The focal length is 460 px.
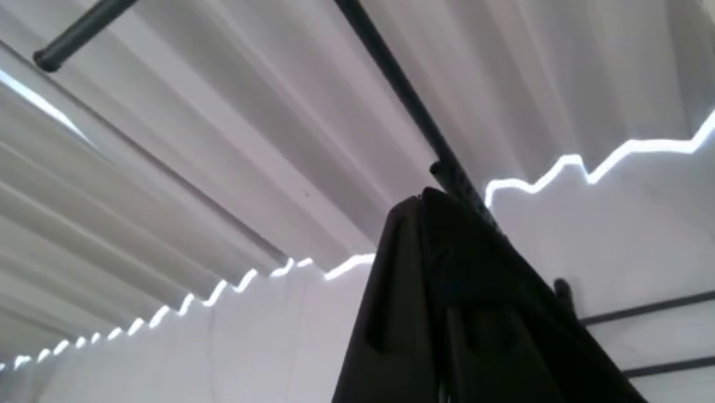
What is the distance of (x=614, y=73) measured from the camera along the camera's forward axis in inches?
42.45

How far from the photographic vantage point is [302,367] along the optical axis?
1.417 metres

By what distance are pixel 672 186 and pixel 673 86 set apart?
247 mm

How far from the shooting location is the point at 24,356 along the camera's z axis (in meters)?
2.296

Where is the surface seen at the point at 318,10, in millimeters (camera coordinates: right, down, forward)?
(-80, -407, 998)

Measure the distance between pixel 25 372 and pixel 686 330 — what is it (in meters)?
2.792

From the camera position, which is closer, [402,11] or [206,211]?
[402,11]

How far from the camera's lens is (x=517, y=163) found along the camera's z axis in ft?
4.335

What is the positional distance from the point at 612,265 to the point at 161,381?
1607mm

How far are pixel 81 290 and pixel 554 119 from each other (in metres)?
1.835

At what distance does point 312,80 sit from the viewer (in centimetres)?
113.0

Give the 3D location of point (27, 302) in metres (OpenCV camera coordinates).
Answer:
(-1.338, 0.414, 1.906)

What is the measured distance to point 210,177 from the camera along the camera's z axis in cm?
137.3

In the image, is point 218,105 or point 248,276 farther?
point 248,276

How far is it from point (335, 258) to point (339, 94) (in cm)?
66.5

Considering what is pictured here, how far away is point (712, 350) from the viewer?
2.878ft

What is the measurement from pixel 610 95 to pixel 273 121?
2.845ft

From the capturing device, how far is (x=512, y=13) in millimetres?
987

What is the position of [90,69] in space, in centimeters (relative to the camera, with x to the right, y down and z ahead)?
(-61.1, -30.3, 109.5)

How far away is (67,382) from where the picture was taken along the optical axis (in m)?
2.068
